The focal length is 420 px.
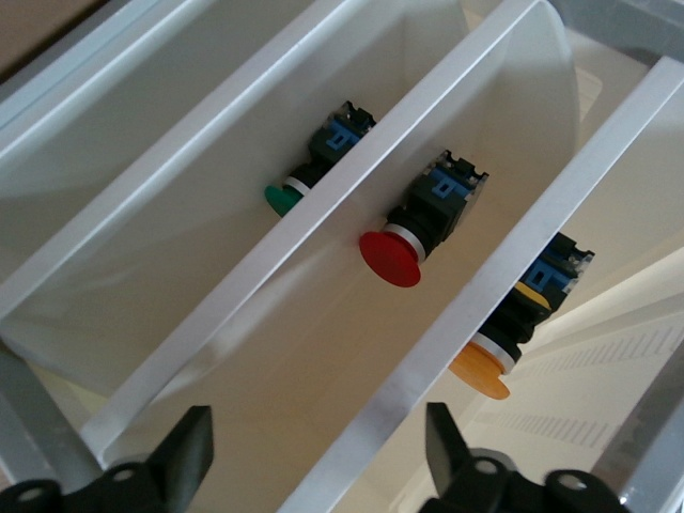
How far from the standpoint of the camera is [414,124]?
0.16 metres

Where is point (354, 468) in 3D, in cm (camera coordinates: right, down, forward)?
(0.3, 6.8, 13.4)

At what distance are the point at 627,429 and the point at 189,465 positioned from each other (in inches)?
5.78

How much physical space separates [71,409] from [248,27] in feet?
0.66

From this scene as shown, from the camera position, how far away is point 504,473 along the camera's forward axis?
10.6 centimetres

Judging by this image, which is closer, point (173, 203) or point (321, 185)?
point (321, 185)

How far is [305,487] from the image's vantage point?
5.22 inches

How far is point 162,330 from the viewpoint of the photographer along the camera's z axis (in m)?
0.23

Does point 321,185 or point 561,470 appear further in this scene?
point 321,185

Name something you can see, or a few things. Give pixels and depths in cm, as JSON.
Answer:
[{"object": "orange-capped button", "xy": [486, 374], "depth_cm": 20.7}]

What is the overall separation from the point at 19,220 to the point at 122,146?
6.0 centimetres

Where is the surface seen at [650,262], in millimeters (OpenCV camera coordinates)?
(217, 1, 291)

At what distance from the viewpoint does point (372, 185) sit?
19.4 cm

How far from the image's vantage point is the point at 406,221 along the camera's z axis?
22.5cm

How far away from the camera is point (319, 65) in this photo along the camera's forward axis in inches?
7.94

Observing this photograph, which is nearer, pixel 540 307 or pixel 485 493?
pixel 485 493

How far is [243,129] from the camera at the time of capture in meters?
0.19

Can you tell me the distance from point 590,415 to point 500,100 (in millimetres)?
169
